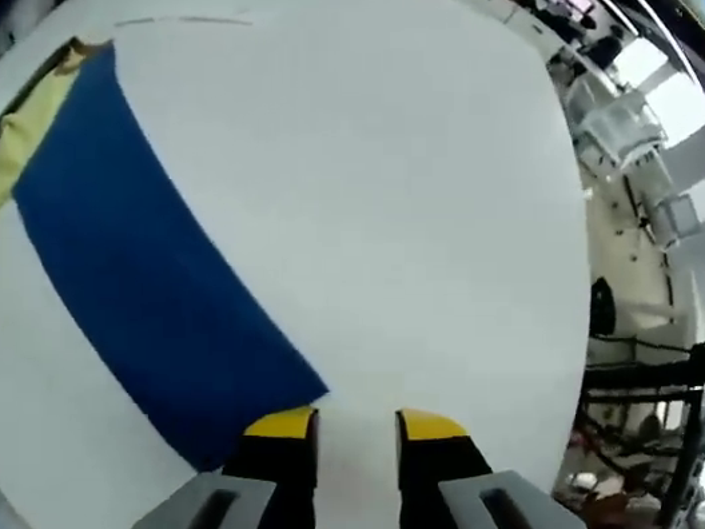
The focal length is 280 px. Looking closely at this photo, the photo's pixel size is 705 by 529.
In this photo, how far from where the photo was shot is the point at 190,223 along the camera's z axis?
14.3cm

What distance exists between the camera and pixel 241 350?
0.427ft

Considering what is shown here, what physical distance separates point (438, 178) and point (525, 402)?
0.177 m

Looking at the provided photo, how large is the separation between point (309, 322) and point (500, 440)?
0.495ft

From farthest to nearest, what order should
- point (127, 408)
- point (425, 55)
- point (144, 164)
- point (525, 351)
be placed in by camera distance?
point (425, 55), point (525, 351), point (144, 164), point (127, 408)

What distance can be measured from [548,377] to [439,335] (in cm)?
11.1

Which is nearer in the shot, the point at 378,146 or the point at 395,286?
the point at 395,286

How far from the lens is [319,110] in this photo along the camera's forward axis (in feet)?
0.633

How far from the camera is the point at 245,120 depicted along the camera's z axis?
17.5 cm

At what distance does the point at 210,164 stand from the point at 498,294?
0.212 m

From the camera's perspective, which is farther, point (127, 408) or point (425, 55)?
point (425, 55)

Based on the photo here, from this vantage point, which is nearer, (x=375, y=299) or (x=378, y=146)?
(x=375, y=299)

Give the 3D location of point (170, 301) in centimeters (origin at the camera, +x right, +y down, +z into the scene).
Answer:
(-9.7, 1.8, 12.7)

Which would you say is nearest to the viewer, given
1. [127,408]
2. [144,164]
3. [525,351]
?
[127,408]

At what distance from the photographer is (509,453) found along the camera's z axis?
144 millimetres

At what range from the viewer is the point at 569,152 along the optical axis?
11.49 inches

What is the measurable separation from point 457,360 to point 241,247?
0.465 ft

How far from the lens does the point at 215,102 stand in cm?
17.6

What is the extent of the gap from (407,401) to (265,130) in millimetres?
196

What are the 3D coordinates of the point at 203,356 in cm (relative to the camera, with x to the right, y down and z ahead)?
(-7.6, 4.5, 12.4)

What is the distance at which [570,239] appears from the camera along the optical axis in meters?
0.225

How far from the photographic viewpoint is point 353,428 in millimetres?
131

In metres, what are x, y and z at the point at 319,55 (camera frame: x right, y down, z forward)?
(-0.032, -0.204, 0.219)
